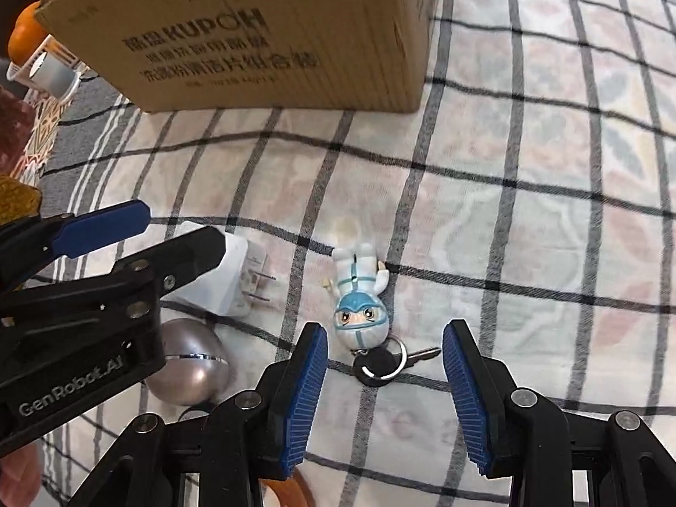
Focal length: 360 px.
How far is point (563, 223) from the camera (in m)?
0.176
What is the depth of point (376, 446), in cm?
16.5
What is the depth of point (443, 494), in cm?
15.3
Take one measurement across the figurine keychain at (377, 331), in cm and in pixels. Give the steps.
Actual span ≈ 6.3 cm
Endpoints: (334, 264), (402, 370)
Span in pixels = √((402 - 334)² + (370 - 264)²) = 126 px
